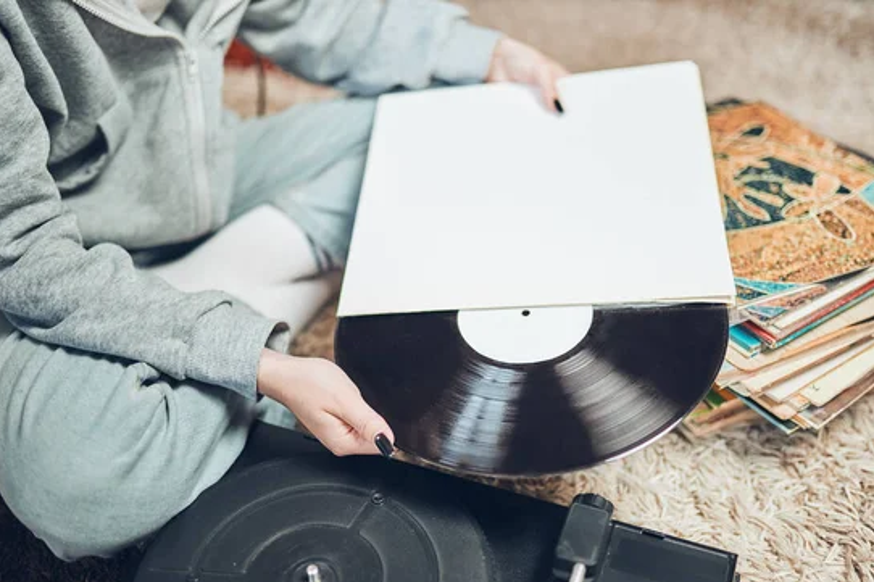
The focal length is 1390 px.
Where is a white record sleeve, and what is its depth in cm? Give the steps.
Pixel: (541, 197)
Edge pixels: (357, 220), (715, 178)
Size in pixels = √((715 − 357)² + (220 − 178)²) = 360 px
Physical size ≈ 31.0 cm
Distance = focal length × physical size ÷ size in pixels = 1390 × 31.0 ÷ 360 = 119.7 cm
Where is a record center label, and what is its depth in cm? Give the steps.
Pixel: (524, 332)
Edge pixels: (461, 336), (590, 328)
Size in pixels = √((590 − 461)² + (336 − 328)²) = 129 px
Physical size ≈ 10.1 cm
Distance = focal length × physical size ÷ size in pixels = 1390 × 10.1 ÷ 129 = 108.8 cm
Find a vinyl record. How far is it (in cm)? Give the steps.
Pixel: (532, 379)
Edge pixels: (358, 386), (716, 373)
Size in pixels = √((716 − 358)² + (386 − 373)²) = 358 px
Physical size ≈ 27.3 cm
Distance = focal length × physical size ÷ size in pixels = 1390 × 27.3 ÷ 358 = 106.0 cm
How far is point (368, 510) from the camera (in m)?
1.04
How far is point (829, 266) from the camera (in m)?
1.18
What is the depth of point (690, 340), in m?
1.06
